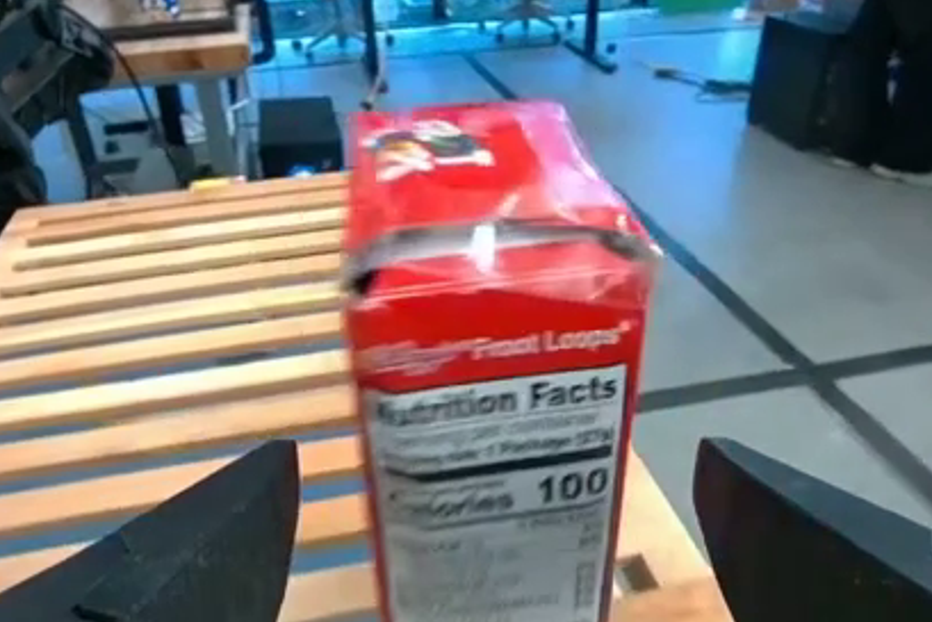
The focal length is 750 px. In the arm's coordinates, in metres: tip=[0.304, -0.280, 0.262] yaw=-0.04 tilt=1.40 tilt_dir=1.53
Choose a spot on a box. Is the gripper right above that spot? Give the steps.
Box: pixel (495, 406)
Where the gripper would land: (514, 478)
Offset right in the image ~ -0.004 m
Offset up in the image ~ -0.006 m, ignoring height (the point only appears above the landing spot because of the viewpoint)
Image right, in the arm's axes = (cos(yaw), sin(yaw)) = (cos(-0.04), sin(-0.04)) = (0.999, -0.040)
Image up, in the arm's axes = (-sin(yaw), cos(yaw)) = (0.040, 0.999)
Move = offset right * image right + offset up * image up = -0.004 * (0.999, -0.040) + (-0.006) * (0.040, 0.999) = (-0.004, -0.006) m
Goal = tip + move = (0.304, -0.280) + (-0.004, -0.006) = (0.300, -0.286) m
Distance to move = sqrt((-0.004)**2 + (-0.006)**2) = 0.007 m
Lined up (within 0.02 m)? 0.007 < 0.02, so yes
